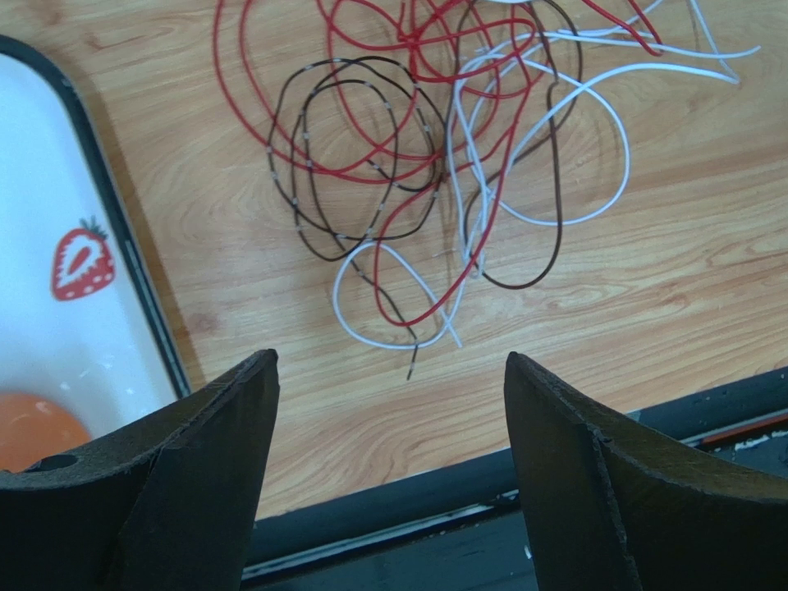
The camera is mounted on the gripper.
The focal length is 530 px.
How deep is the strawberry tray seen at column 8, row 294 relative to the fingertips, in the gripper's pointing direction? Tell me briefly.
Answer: About 8.6 cm along the axis.
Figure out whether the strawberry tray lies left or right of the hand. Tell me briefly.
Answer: Left, that's it.
